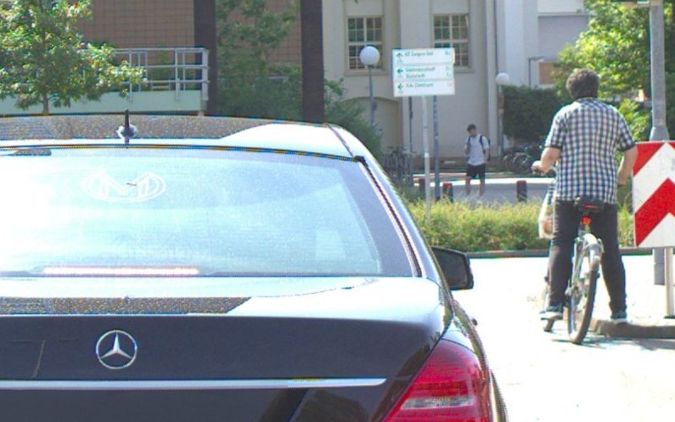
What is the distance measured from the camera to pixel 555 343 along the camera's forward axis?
66.3ft

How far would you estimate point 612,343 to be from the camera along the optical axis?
20.2 meters

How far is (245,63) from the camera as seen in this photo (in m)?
70.9

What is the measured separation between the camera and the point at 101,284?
643cm

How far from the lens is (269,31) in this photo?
73717 mm

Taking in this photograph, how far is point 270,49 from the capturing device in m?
70.9

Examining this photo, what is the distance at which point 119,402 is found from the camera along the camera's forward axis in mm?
6033

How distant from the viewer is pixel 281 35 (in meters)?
75.2

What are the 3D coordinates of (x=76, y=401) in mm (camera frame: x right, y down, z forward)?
(-540, 392, 6017)

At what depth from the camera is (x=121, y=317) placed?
19.9ft
